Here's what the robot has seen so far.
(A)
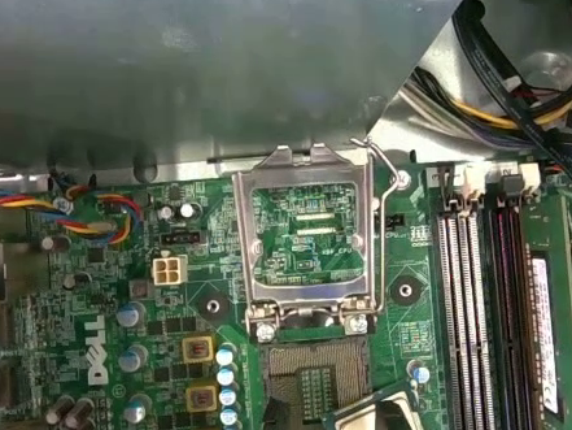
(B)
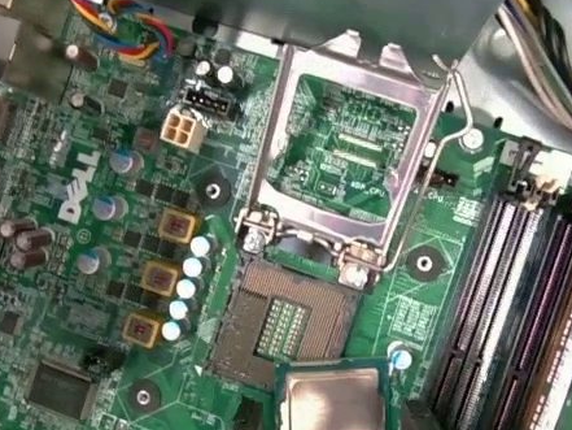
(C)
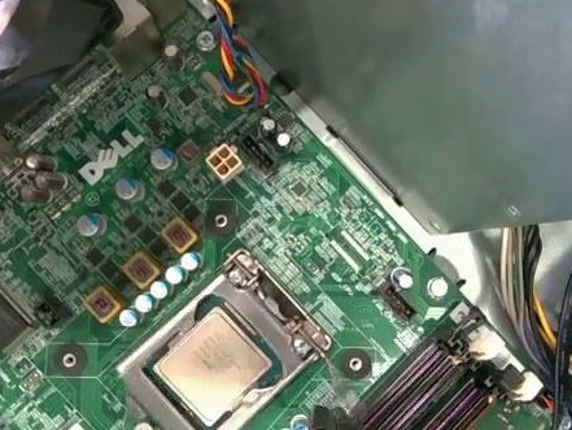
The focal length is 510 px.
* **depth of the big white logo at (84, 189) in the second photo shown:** 7 inches
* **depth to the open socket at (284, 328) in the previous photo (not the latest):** 7 inches
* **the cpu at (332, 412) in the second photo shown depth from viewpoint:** 6 inches
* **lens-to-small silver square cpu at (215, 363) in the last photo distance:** 7 inches
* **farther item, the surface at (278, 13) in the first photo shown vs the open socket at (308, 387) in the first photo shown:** the open socket at (308, 387) in the first photo shown
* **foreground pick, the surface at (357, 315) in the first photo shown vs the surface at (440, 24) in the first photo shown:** the surface at (440, 24) in the first photo shown
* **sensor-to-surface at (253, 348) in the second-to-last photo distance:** 7 inches
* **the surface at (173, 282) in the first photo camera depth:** 8 inches
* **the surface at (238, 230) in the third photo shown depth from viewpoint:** 8 inches
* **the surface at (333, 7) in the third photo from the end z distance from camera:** 3 inches
